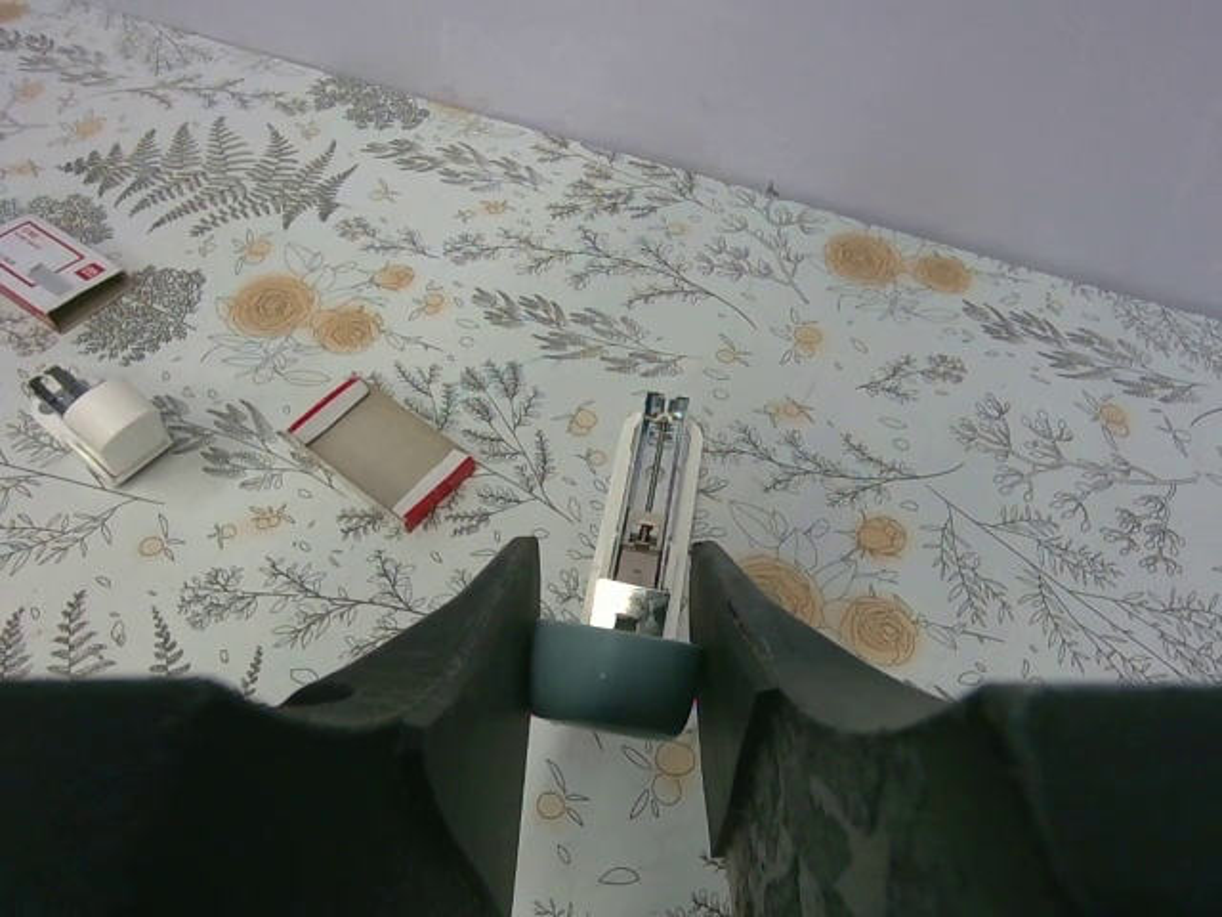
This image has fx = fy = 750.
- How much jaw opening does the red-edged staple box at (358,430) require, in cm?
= 3.9
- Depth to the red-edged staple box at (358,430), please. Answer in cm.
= 30.7
